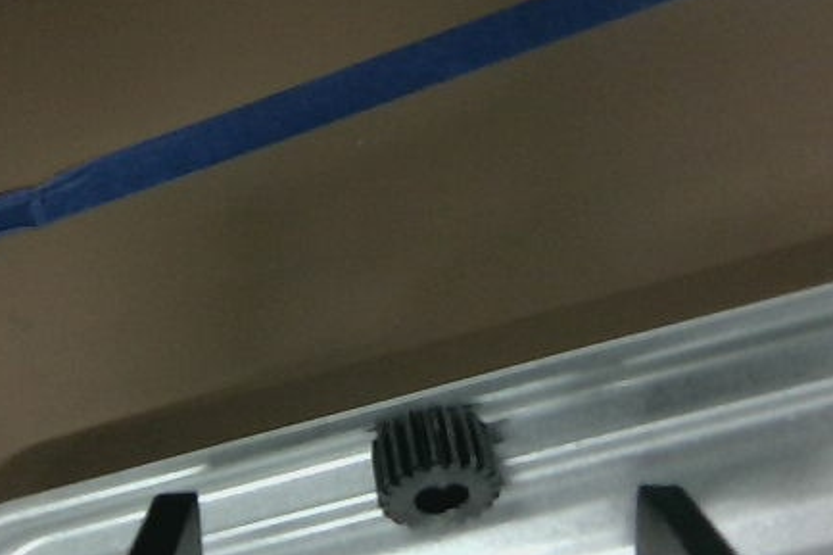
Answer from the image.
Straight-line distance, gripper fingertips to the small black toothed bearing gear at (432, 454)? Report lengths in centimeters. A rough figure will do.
2
